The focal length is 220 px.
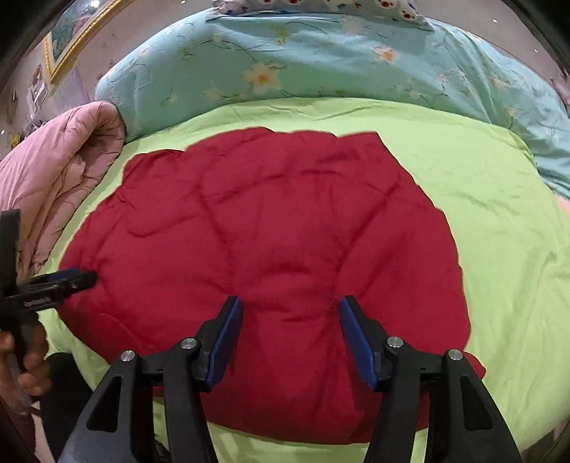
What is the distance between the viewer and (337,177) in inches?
6.53

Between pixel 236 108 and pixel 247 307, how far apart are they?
57.2 centimetres

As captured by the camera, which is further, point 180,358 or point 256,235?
point 256,235

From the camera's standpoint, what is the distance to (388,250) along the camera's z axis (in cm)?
12.2

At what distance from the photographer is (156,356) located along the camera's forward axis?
0.217 feet

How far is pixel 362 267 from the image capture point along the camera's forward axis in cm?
12.0

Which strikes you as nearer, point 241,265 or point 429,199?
point 241,265

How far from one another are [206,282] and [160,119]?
0.71m

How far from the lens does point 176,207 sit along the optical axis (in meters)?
0.17

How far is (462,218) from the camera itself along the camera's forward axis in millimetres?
216

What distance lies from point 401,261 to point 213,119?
60.4 centimetres

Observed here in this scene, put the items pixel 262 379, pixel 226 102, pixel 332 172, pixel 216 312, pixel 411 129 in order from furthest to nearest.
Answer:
pixel 226 102 → pixel 411 129 → pixel 332 172 → pixel 216 312 → pixel 262 379

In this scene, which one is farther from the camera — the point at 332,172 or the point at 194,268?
the point at 332,172

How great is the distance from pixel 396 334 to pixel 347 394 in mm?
38

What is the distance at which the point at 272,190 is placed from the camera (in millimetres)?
161

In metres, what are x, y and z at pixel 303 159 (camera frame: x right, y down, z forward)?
(0.013, -0.077, 0.189)

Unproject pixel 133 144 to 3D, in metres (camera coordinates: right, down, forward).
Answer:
(-0.557, -0.357, 0.584)

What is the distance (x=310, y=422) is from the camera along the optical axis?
8.0 centimetres

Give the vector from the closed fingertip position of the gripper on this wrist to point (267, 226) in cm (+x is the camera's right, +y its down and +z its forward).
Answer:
(-1.5, -4.7, 1.1)

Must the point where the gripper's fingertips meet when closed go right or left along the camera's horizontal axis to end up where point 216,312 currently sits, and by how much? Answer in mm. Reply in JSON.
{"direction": "left", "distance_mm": 42}

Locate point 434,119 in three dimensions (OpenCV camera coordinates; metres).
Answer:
(0.364, -0.310, 0.393)

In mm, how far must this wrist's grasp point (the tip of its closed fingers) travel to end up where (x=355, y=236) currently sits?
57

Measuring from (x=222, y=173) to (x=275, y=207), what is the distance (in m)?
0.08

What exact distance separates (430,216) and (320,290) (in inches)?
3.85

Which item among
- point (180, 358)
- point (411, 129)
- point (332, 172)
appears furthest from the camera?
point (411, 129)

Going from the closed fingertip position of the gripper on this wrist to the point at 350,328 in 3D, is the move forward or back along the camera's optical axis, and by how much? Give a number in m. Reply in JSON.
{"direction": "back", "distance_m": 0.037}

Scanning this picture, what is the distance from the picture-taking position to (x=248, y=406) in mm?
86
